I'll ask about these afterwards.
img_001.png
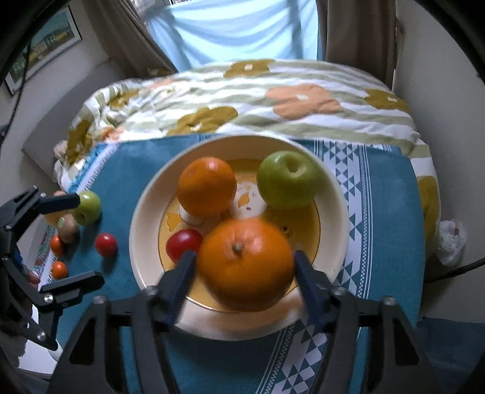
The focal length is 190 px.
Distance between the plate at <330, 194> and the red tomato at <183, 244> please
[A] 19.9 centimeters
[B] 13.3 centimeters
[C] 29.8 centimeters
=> B
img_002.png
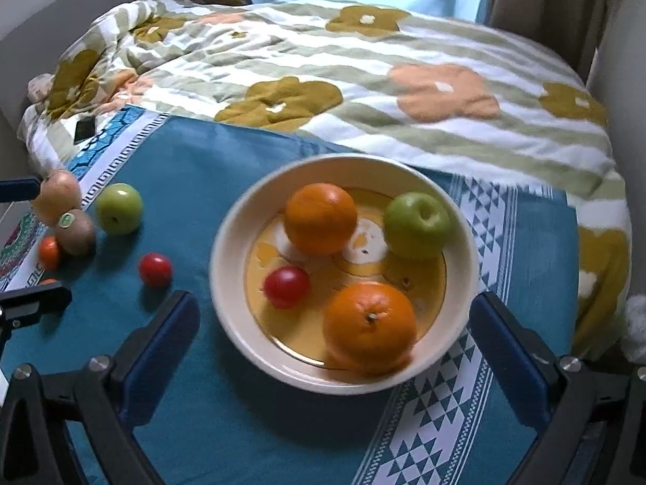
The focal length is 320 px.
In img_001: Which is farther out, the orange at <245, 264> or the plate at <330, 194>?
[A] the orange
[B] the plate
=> B
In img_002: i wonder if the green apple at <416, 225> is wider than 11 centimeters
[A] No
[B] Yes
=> A
